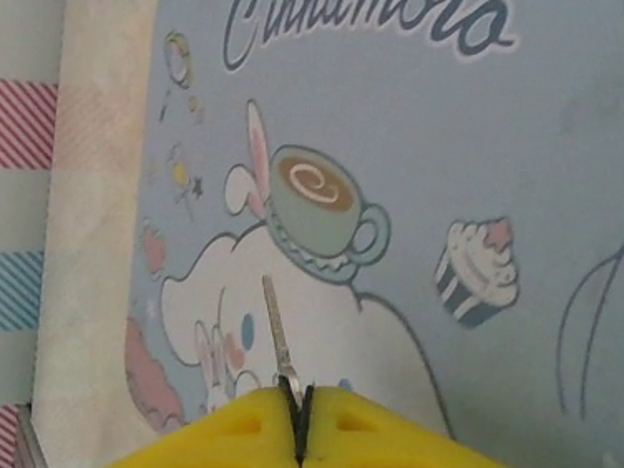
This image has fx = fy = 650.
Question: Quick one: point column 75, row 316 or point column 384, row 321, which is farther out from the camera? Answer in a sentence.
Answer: Of point column 384, row 321 and point column 75, row 316, the more distant from the viewpoint is point column 75, row 316.

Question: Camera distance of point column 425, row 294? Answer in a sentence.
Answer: The camera depth at point column 425, row 294 is 10.0 cm.

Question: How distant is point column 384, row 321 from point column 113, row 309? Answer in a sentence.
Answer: A straight line from point column 113, row 309 to point column 384, row 321 would be 37.2 cm long.

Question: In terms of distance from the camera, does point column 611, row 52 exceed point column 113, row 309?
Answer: nope

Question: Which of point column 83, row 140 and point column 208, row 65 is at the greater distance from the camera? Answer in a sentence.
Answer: Between point column 83, row 140 and point column 208, row 65, the greater distance from the camera belongs to point column 83, row 140.

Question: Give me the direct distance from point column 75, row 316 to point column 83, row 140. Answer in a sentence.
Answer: In the real scene, point column 75, row 316 and point column 83, row 140 are separated by 14.2 cm, point to point.

